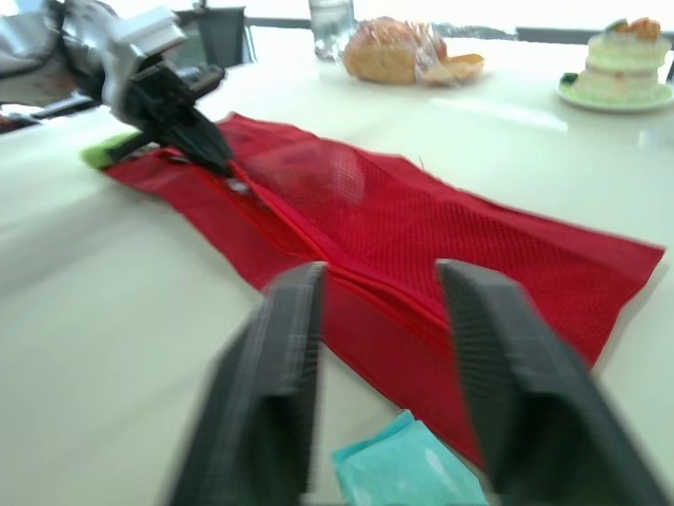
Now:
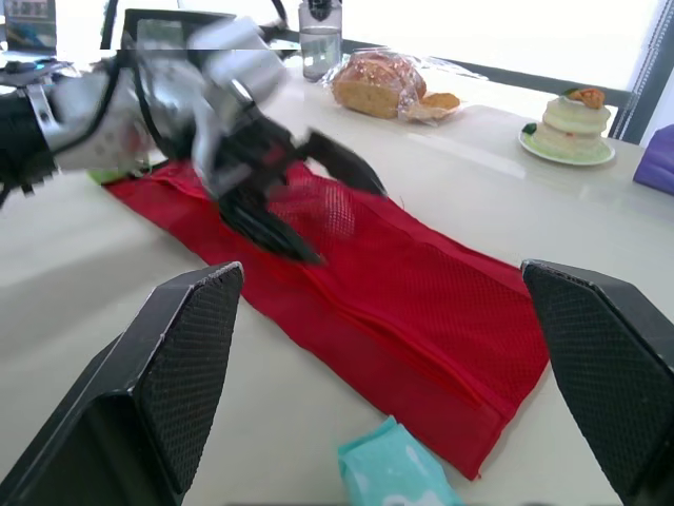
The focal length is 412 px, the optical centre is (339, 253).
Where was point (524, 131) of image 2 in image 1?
[563, 80]
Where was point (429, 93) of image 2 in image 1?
[451, 55]
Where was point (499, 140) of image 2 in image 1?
[534, 94]
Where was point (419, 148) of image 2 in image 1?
[441, 109]
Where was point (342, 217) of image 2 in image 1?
[351, 179]
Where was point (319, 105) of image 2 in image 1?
[332, 81]
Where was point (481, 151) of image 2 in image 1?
[513, 107]
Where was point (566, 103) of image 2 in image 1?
[613, 40]
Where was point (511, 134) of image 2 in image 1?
[547, 87]
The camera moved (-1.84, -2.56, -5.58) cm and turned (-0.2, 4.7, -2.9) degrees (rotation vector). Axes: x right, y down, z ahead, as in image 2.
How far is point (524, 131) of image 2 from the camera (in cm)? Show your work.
Match in image 1: (563, 80)
Lens distortion: small
Corrected for the turn = (563, 80) rotated by (0.2, -4.7, 2.9) degrees = (529, 96)
Disparity in y = 96 - 131 = -35 px
Pixels from centre = 96 - 253 = -157 px
Depth = (focal length * move down - pixels from centre * move ahead) / disparity = (412 * (-2.56) - (-157) * (-5.58)) / (-35) = (-1054.72 - 876.06) / (-35) = -1930.78 / (-35) = 55.2 cm
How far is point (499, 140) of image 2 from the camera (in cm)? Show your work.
Match in image 1: (534, 94)
Lens distortion: small
Corrected for the turn = (534, 94) rotated by (0.2, -4.7, 2.9) degrees = (502, 107)
Disparity in y = 107 - 140 = -33 px
Pixels from centre = 107 - 253 = -146 px
Depth = (focal length * move down - pixels from centre * move ahead) / disparity = (412 * (-2.56) - (-146) * (-5.58)) / (-33) = (-1054.72 - 814.68) / (-33) = -1869.4 / (-33) = 56.6 cm
